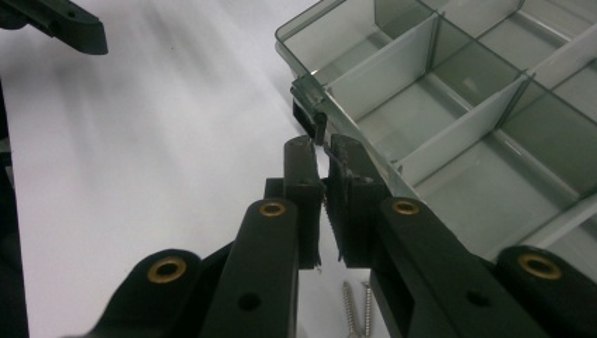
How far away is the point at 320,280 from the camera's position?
14.5 cm

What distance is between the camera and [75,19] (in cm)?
14.0

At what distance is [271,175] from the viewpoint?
0.17 metres

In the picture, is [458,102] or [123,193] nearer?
[458,102]

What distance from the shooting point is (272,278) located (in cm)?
5.3

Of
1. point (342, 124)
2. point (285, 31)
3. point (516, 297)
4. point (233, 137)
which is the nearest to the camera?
point (516, 297)

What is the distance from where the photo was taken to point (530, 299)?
52 millimetres

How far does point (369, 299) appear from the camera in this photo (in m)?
0.14

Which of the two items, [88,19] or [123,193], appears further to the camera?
[123,193]

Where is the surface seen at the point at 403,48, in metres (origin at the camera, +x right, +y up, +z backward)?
(0.050, 0.057, -0.144)

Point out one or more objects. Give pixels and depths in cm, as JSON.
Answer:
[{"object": "screws", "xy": [349, 306], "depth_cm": 13.7}]

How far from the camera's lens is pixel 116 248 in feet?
0.60

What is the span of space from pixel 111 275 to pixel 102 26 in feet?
0.44

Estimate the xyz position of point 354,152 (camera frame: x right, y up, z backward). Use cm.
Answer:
(1.7, 0.5, -9.1)

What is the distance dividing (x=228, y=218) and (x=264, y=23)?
14.8 centimetres

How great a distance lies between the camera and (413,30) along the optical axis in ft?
0.45

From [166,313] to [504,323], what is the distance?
51 millimetres

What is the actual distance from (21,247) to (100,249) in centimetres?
6.9
